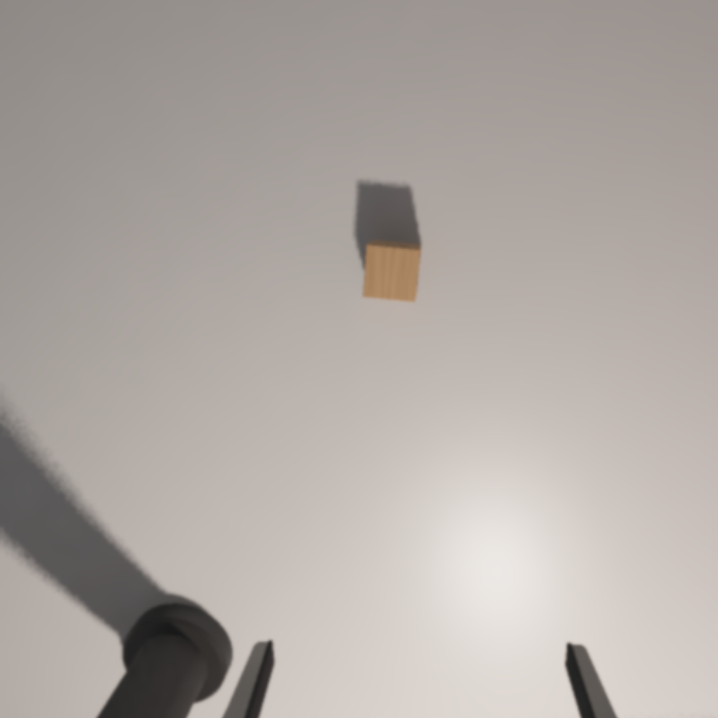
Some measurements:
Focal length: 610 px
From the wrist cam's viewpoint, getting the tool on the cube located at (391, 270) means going up.
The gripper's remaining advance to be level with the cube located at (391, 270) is 286 mm.
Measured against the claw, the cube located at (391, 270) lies left.
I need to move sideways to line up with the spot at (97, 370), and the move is 238 mm left.
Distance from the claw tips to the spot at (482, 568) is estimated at 377 mm.
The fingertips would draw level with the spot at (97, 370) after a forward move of 328 mm.
